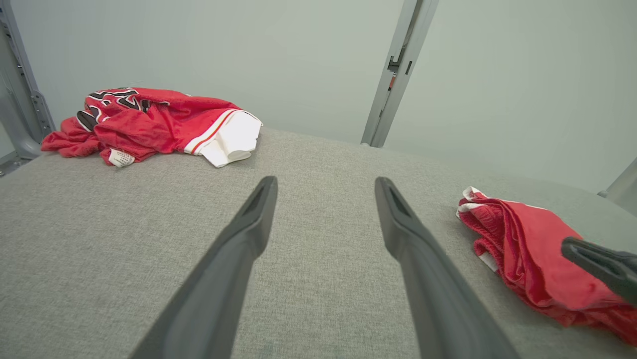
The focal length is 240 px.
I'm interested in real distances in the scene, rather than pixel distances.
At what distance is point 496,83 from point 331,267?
0.744 meters

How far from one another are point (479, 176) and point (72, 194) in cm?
57.7

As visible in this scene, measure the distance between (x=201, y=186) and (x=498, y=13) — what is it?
770mm

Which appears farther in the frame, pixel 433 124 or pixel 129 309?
pixel 433 124

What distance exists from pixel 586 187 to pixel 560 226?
0.943 meters

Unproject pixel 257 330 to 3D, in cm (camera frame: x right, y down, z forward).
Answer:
(-4.3, 11.2, 16.8)

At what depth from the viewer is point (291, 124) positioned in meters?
0.731

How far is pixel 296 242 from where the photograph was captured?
0.232 metres

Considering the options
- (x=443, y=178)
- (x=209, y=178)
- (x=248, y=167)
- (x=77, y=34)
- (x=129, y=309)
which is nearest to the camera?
(x=129, y=309)

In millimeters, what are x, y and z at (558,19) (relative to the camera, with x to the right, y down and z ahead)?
(613, -390, 581)

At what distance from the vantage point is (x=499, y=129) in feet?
2.437

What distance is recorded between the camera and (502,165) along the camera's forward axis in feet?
2.668

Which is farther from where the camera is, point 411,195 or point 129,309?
point 411,195

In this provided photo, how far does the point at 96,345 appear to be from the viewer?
0.143 meters

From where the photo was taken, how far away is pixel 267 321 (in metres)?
0.173

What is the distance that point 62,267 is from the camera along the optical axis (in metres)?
0.174

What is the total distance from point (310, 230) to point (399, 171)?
204mm

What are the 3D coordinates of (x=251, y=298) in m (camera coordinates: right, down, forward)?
(-0.051, 0.097, 0.183)

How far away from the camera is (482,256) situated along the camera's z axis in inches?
10.07

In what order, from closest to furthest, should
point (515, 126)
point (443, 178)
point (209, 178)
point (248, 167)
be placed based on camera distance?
point (209, 178) → point (248, 167) → point (443, 178) → point (515, 126)

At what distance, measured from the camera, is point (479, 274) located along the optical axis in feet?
0.784

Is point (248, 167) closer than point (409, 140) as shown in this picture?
Yes

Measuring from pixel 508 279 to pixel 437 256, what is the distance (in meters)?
0.211
